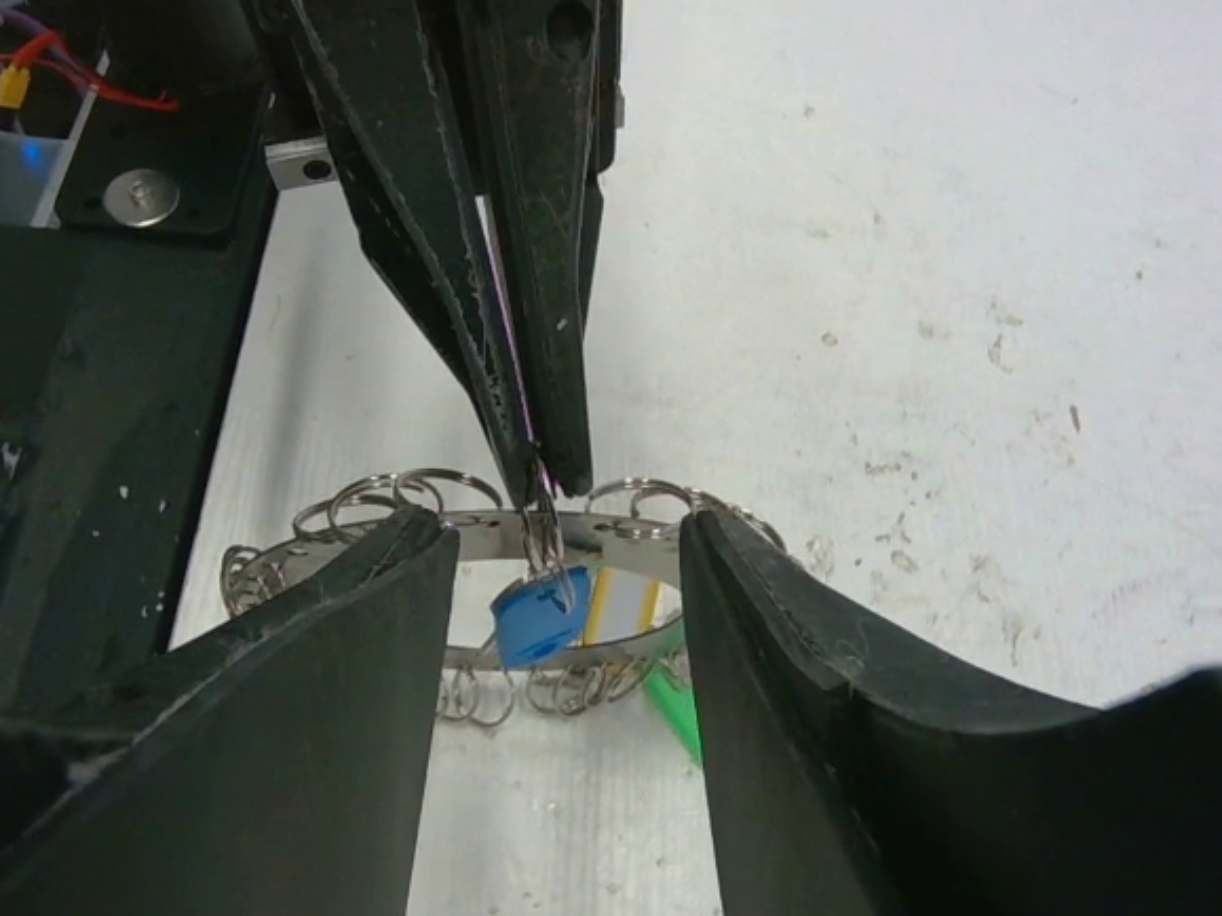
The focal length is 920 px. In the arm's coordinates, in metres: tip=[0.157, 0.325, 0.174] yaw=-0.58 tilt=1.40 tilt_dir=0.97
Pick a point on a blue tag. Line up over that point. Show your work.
Blue tag: at (541, 608)
Spot straight below the gripper: (546, 595)
Offset right in the picture ≈ 0.000 m
Offset up in the picture ≈ -0.001 m
Picture right, in the arm's axes = (cos(yaw), sin(yaw)) = (cos(-0.58), sin(-0.58)) = (0.836, -0.548)
Picture up, in the arm's axes = (-sin(yaw), cos(yaw)) = (0.548, 0.836)
Move = offset right · picture right + offset up · picture up = 0.000 · (0.836, -0.548) + (-0.001) · (0.548, 0.836) = (-0.001, -0.001) m
New position = tip + move = (0.157, 0.325) + (-0.001, -0.001) = (0.156, 0.324) m
Distance to move = √((-0.001)² + (-0.001)²) = 0.001 m
Lined up already (within 0.02 m)? 0.001 < 0.02, so yes
